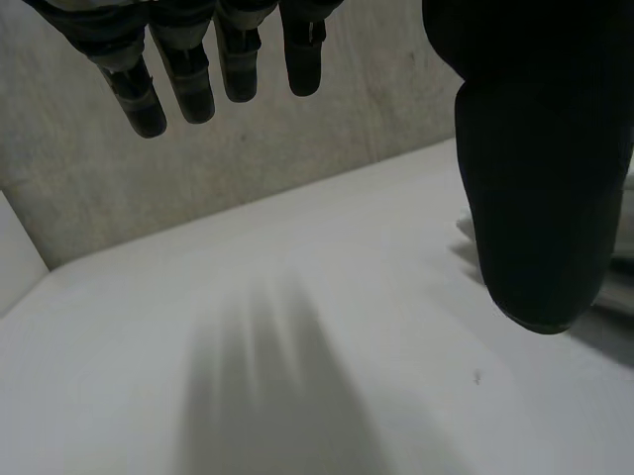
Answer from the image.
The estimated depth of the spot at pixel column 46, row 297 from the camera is 486 mm.
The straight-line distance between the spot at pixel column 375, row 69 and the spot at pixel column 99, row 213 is 501 mm.
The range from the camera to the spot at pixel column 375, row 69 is 636 mm.
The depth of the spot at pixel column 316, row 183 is 658 mm.
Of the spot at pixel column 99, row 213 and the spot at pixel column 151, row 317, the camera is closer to the spot at pixel column 151, row 317.
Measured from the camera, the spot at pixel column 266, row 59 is 594 mm away.
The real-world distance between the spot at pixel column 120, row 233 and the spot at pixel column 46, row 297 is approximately 166 mm.
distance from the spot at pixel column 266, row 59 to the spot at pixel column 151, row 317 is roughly 431 mm
